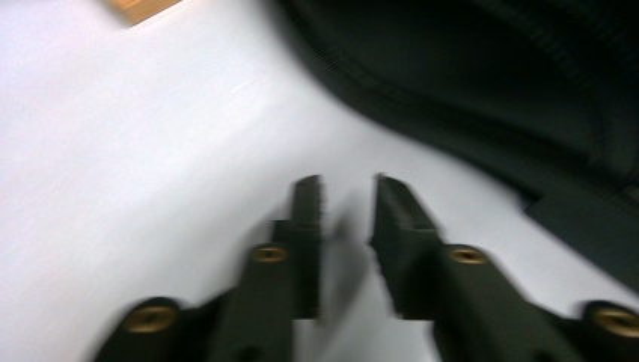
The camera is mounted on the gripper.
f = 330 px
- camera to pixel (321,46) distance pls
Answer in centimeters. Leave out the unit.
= 14.7
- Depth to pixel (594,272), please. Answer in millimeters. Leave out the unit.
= 122
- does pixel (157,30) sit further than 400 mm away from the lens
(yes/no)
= no
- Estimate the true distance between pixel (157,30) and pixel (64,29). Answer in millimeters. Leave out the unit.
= 48
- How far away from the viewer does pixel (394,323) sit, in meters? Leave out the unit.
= 0.114
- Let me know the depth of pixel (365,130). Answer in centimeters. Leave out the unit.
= 14.7
